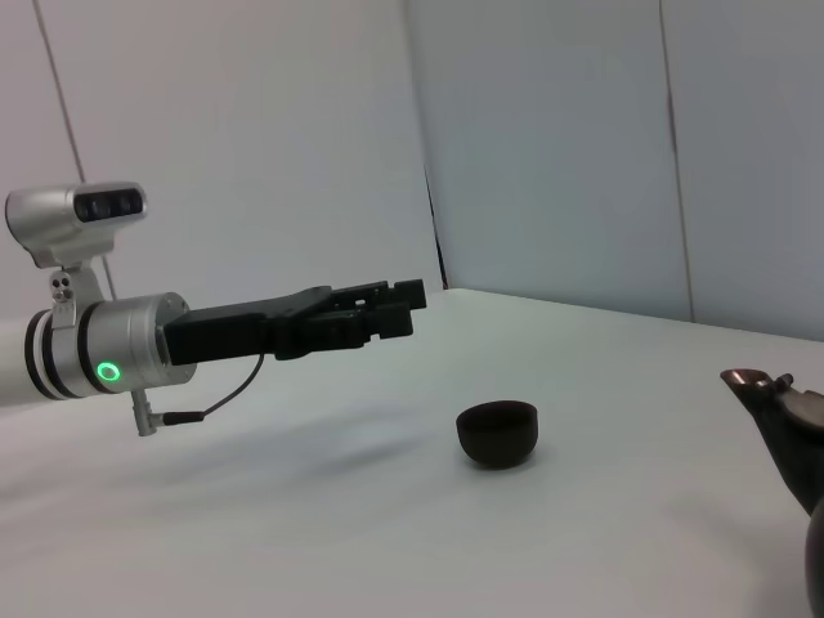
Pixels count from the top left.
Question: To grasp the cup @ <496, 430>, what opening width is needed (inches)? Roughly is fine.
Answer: 2 inches.

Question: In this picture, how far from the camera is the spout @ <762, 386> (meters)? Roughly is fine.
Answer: 0.30 meters.

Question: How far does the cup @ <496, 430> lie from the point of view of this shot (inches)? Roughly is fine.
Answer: 19 inches.

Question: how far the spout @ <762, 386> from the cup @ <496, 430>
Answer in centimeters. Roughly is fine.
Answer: 20 centimeters.

